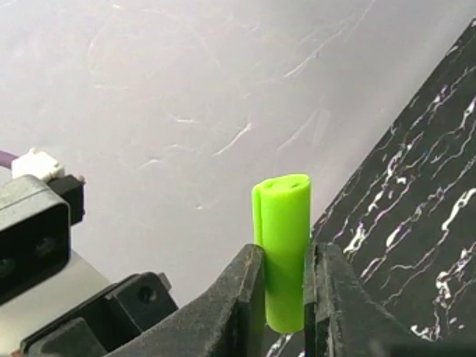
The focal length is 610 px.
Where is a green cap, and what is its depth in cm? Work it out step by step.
Location: (281, 195)
Endpoints: (281, 177), (281, 332)
Apparent size = 332 − 177 = 155 px
Physical size ≈ 3.7 cm
Distance = focal length × physical size / apparent size = 610 × 3.7 / 155 = 14.6 cm
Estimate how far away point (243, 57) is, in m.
0.72
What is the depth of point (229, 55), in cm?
71.4
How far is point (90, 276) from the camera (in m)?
0.26
